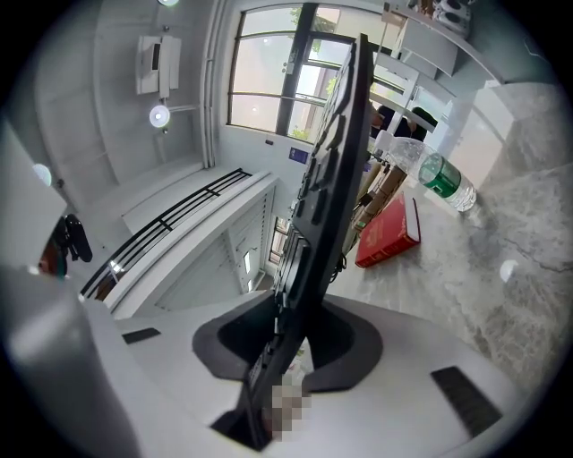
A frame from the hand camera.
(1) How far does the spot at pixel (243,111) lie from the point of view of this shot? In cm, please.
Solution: 291.3cm
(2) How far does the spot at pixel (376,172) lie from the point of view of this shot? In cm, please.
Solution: 203.3cm
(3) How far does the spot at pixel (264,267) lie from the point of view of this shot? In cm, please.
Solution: 613.8cm
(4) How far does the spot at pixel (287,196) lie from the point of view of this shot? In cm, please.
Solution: 383.4cm
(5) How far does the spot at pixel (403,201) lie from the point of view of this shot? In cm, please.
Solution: 33.0cm
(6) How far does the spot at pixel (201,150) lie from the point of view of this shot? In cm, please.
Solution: 374.9cm
